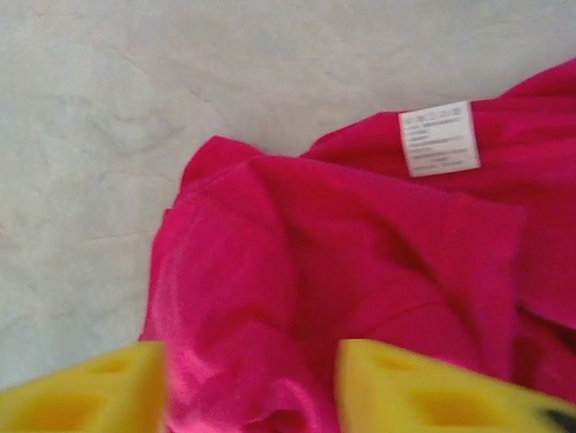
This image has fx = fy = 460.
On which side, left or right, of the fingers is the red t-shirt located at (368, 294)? right
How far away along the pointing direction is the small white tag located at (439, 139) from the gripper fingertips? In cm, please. 12.9
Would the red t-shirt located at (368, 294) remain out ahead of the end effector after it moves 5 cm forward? yes
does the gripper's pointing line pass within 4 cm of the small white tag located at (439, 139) no
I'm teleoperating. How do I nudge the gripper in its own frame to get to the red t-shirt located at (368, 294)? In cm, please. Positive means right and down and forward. (4.7, 4.6, 7.8)
